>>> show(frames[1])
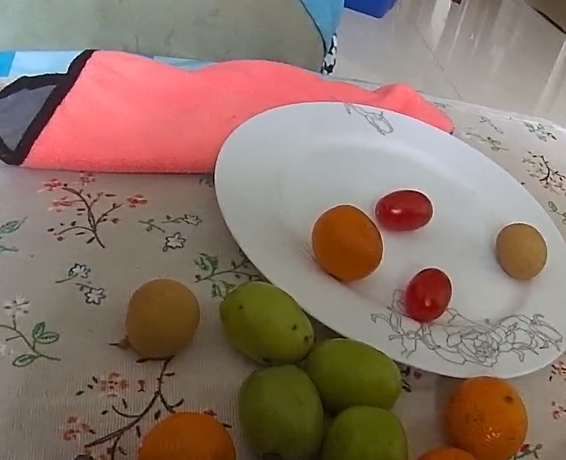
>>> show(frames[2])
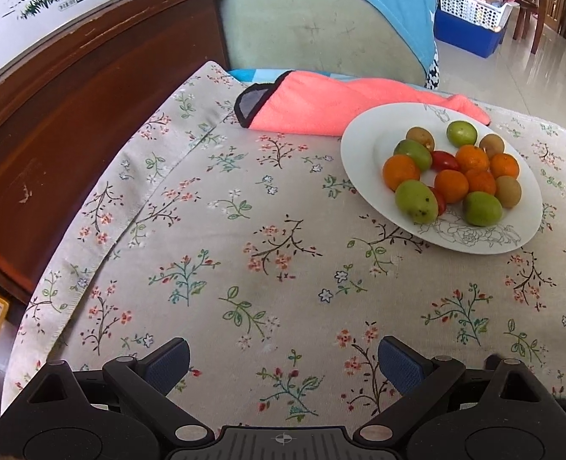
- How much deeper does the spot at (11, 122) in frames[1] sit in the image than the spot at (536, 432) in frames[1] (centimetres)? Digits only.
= 8.9
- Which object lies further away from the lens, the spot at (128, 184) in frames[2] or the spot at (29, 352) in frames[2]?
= spot at (128, 184) in frames[2]
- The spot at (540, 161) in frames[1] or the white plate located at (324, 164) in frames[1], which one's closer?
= white plate located at (324, 164) in frames[1]
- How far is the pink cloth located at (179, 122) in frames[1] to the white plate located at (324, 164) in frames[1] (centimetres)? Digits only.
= 8.3
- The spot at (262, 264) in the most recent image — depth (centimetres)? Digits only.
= 23.0
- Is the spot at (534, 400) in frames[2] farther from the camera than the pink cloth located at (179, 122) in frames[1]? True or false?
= false
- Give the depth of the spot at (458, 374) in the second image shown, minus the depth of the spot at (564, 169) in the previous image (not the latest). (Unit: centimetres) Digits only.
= -33.7
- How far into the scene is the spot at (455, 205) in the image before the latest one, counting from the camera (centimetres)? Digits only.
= 30.8
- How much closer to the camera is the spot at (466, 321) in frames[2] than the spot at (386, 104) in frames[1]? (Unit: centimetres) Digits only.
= 18.1
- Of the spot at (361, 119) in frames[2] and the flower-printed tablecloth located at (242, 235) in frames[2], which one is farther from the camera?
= spot at (361, 119) in frames[2]
